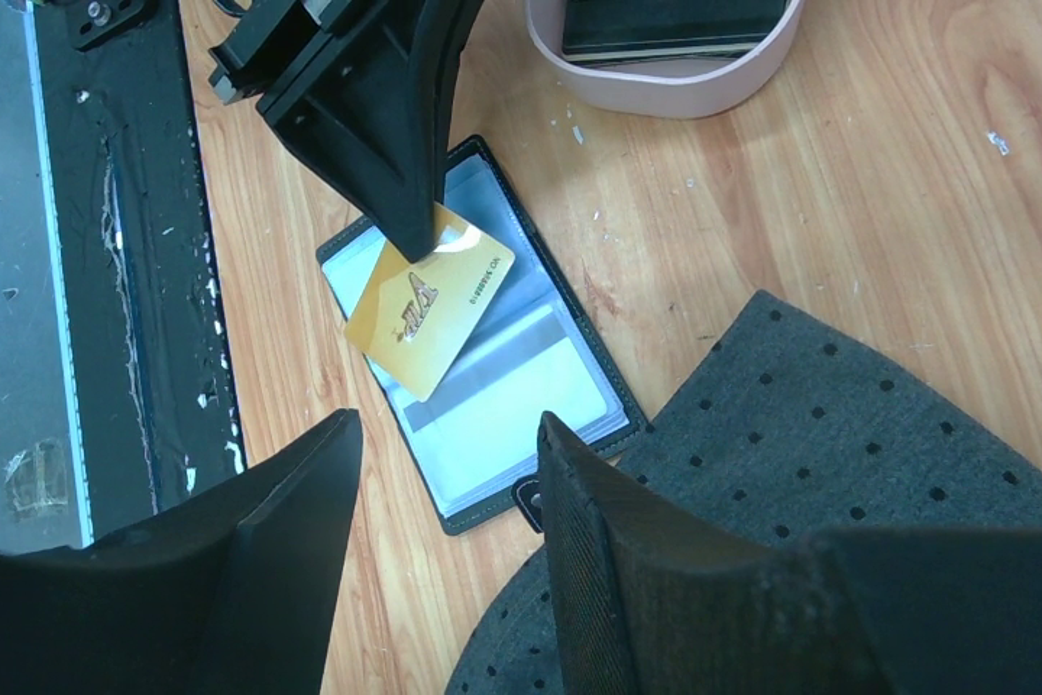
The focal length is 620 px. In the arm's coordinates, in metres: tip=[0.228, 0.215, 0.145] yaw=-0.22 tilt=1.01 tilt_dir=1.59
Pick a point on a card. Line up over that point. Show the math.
Card: at (424, 303)
Where the gripper would land: (560, 416)
Gap right in the picture ~ -0.055 m
Gap up in the picture ~ 0.049 m
Picture right, in the arm's axes = (cos(yaw), sin(yaw)) = (cos(-0.22), sin(-0.22)) = (0.976, -0.218)
Picture up, in the arm's axes = (-sin(yaw), cos(yaw)) = (0.218, 0.976)
Move = gap right * picture right + gap up * picture up = -0.055 * (0.976, -0.218) + 0.049 * (0.218, 0.976) = (-0.043, 0.060) m
New position = tip + move = (0.228, 0.215) + (-0.043, 0.060) = (0.185, 0.275) m
Length of the move = sqrt((-0.043)**2 + 0.060**2) = 0.074 m
Already lined up (within 0.02 m)? 0.074 >= 0.02, so no
